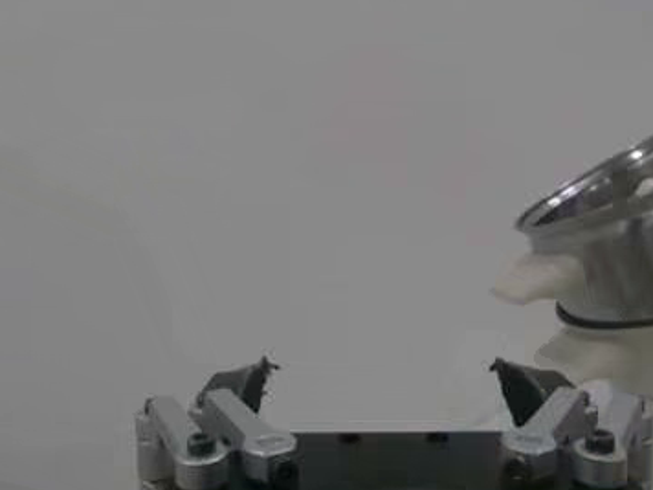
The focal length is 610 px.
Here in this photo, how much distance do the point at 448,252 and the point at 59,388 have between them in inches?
18.56

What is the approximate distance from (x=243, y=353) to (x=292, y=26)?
376 mm

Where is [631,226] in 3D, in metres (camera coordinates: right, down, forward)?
(0.163, -0.010, 0.314)

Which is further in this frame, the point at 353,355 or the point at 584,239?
the point at 353,355

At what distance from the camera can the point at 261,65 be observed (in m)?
0.681

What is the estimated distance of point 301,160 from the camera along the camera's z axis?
0.690 meters

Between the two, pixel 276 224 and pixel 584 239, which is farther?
pixel 276 224

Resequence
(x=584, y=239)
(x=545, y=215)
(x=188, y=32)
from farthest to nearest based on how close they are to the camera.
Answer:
(x=188, y=32) → (x=545, y=215) → (x=584, y=239)

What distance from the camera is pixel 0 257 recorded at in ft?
2.249

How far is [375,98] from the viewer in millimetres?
689

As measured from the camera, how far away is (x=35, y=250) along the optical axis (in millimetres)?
686

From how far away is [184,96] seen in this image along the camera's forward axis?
680 mm

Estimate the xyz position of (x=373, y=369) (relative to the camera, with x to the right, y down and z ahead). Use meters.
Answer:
(0.055, 0.146, 0.710)

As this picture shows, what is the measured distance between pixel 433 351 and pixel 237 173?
0.308 metres

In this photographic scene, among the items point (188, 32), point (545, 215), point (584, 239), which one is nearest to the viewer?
point (584, 239)

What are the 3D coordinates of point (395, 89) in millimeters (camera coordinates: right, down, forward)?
(80, -179, 689)

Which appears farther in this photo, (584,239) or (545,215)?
(545,215)

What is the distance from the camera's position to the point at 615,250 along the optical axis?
1.070 ft

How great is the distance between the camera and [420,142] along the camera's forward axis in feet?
2.276

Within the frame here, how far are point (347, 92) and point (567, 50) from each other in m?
0.266

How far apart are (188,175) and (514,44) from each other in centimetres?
40.6

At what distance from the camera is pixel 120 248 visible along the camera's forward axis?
0.689 meters

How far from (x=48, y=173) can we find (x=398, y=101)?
0.401 meters
